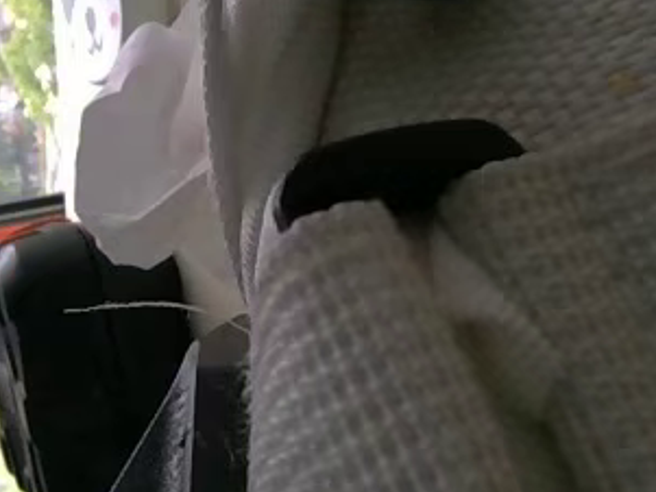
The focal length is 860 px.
### Please give distance of the white woven straps at x=572, y=188 from the spot at pixel x=539, y=284.
0.7 cm

### What distance is there between the spot at pixel x=526, y=123 and the spot at pixel x=258, y=136?
2.2 cm

### Looking at this photo, what's the depth of the white woven straps at x=572, y=188?
5.8 cm

### how far the spot at pixel x=386, y=59 from the spot at pixel x=443, y=369
2.8 cm

### Measure the straight-line distance from the spot at pixel x=195, y=466 to the spot at pixel x=356, y=369.
1.9 cm

### Camera distance of the spot at pixel x=539, y=284?
5.6 cm

